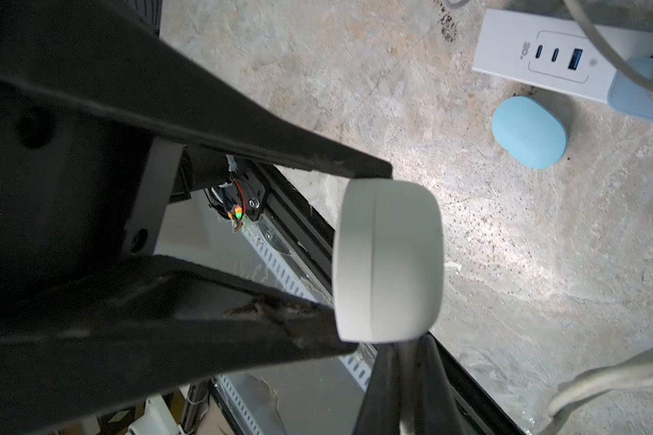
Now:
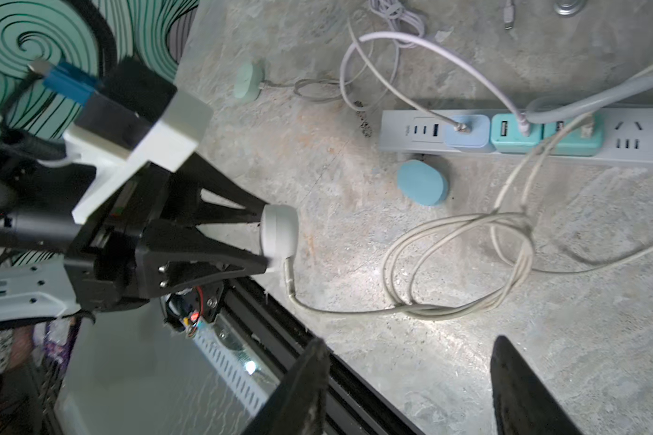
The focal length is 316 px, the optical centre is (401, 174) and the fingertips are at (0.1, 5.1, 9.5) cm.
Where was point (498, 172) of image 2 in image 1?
out of view
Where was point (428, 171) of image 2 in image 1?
[547, 121]
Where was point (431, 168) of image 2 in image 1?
[549, 114]
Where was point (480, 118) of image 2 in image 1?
out of view
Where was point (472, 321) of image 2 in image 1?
[559, 307]
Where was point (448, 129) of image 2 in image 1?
[624, 83]
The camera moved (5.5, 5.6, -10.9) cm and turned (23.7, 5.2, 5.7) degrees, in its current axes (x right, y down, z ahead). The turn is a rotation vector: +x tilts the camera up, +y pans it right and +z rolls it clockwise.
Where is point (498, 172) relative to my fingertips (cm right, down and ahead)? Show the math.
Match in image 1: out of view, so can't triangulate
Estimated depth ≈ 33.9 cm
Right of the camera = (x − centre x) × depth / focal length = (498 − 401) × 33.9 / 316 = 10.4 cm
Down from the camera = (y − centre y) × depth / focal length = (172 − 174) × 33.9 / 316 = -0.2 cm
From the fingertips = (right, down, depth) − fingertips = (10.4, -0.2, 33.9) − (0.1, 5.1, 9.5) = (10.3, -5.3, 24.4) cm
Would closing now pinch that exact spot? no
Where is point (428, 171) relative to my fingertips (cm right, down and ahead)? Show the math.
Match in image 1: (547, 121)
Lens distortion: small
Corrected for the turn = (547, 121) rotated by (-23.7, -5.2, -5.7) degrees = (515, 241)
Shift in x = 515 − 428 = 87 px
Pixels from centre = 515 − 401 = 114 px
Depth = (focal length × move right − pixels from centre × move ahead) / shift = (316 × 5.5 − 114 × (-10.9)) / 87 = (1738 − (-1242.6)) / 87 = 2980.6 / 87 = 34.3 cm
Right of the camera = (x − centre x) × depth / focal length = (428 − 401) × 34.3 / 316 = 2.9 cm
Down from the camera = (y − centre y) × depth / focal length = (171 − 174) × 34.3 / 316 = -0.3 cm
From the fingertips = (right, down, depth) − fingertips = (2.9, -0.3, 34.3) − (0.1, 5.1, 9.5) = (2.8, -5.4, 24.8) cm
Would closing now pinch that exact spot? no
